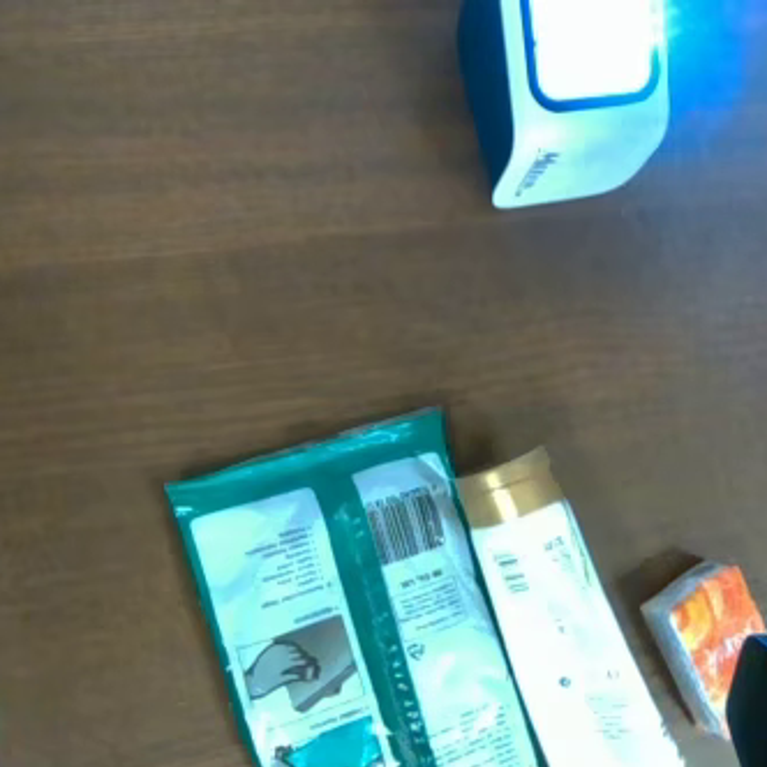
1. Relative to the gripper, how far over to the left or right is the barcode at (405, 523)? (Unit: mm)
Right: 19 mm
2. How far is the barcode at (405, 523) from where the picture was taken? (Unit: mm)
Approximately 372 mm
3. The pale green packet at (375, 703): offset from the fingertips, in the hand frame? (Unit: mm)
Right: 4 mm, down: 202 mm and forward: 185 mm
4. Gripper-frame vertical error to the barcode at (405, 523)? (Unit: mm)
Down: 139 mm
